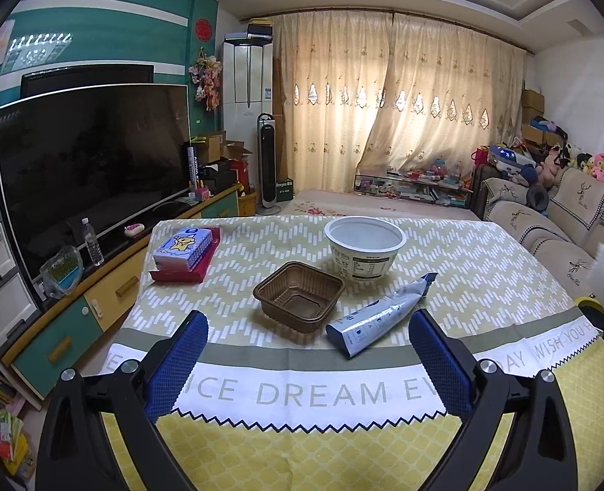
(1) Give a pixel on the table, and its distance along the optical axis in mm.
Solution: (490, 270), 292 mm
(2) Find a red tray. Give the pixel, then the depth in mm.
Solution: (179, 276), 268 mm
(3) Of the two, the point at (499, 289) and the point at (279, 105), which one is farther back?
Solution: the point at (279, 105)
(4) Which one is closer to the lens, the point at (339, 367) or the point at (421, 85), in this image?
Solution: the point at (339, 367)
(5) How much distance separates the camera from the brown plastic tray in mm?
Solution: around 244 mm
